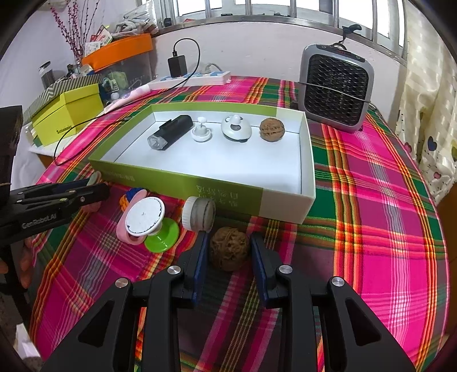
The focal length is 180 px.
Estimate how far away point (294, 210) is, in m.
0.122
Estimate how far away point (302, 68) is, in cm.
19.9
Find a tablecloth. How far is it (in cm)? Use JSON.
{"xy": [371, 200], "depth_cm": 14.2}
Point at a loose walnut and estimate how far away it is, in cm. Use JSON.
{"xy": [228, 252], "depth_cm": 10.6}
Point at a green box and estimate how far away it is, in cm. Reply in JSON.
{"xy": [183, 183], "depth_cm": 13.6}
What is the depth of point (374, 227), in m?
0.123
